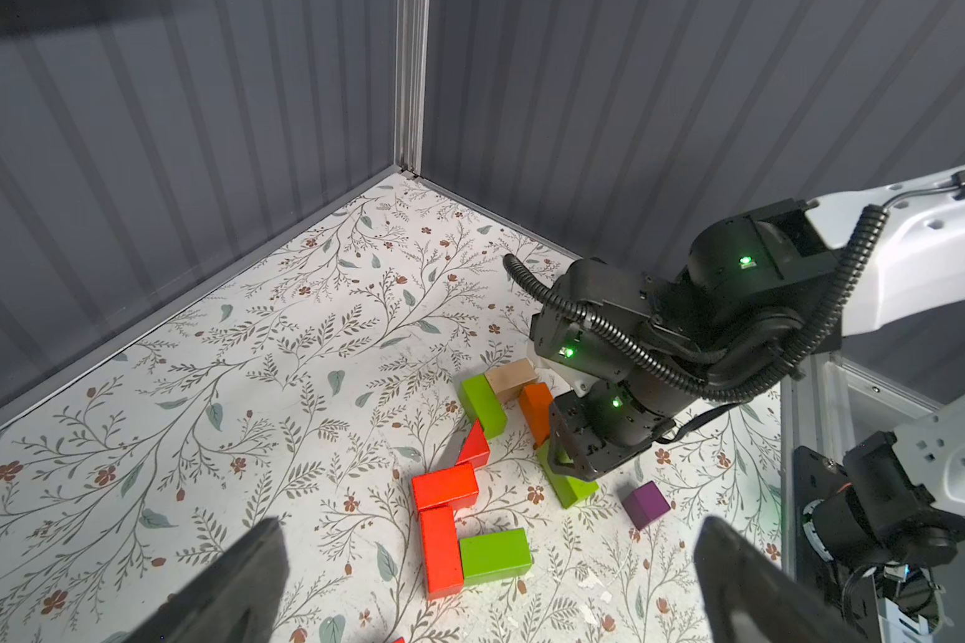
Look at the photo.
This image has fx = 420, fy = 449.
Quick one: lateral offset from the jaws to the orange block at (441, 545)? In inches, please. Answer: 1.6 inches left, more or less.
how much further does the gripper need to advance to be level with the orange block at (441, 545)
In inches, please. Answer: Approx. 6.7 inches.
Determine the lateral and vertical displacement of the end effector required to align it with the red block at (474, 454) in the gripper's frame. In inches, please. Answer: It's 0.6 inches left and 9.1 inches down.
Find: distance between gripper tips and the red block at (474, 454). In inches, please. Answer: The gap is 13.3 inches.
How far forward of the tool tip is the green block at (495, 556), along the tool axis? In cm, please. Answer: The green block at (495, 556) is 16.7 centimetres ahead.
